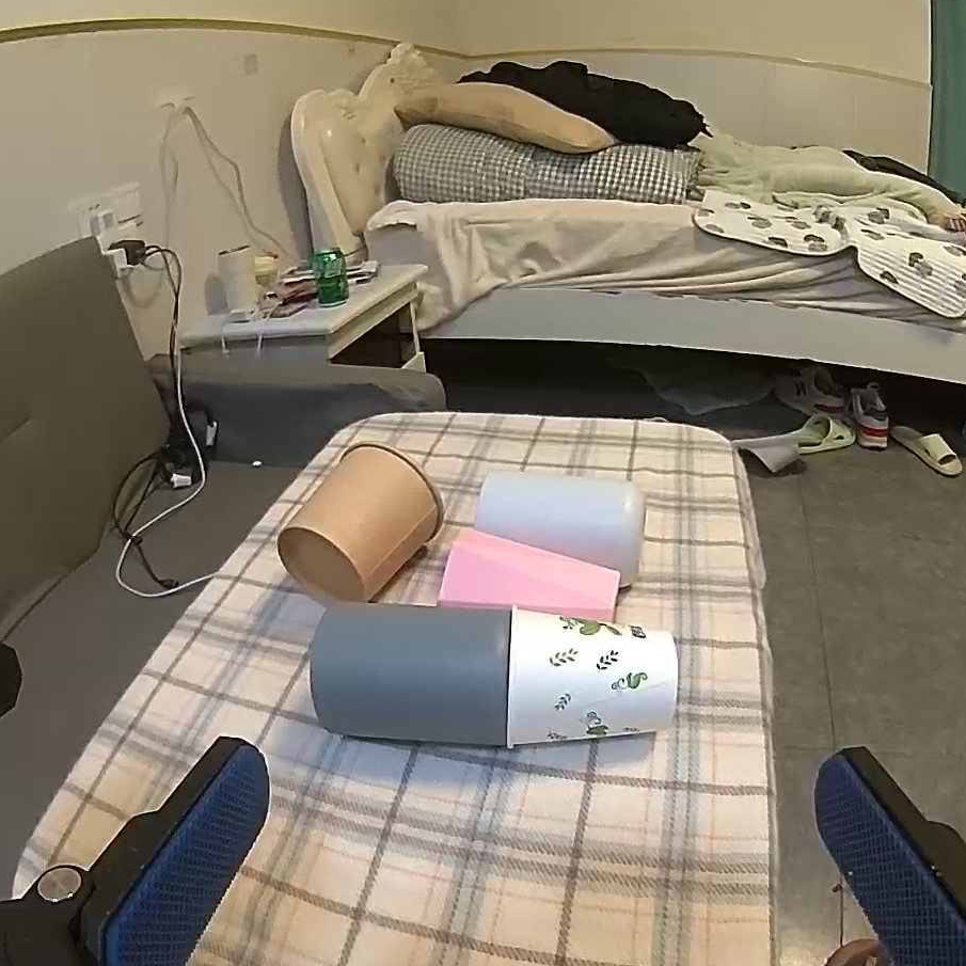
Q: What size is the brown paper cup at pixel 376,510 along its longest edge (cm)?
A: About 11.1cm.
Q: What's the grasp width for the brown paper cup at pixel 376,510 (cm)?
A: About 7.7cm.
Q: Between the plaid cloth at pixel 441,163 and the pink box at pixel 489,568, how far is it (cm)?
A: About 166.1cm.
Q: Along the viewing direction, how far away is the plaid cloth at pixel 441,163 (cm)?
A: About 158.5cm.
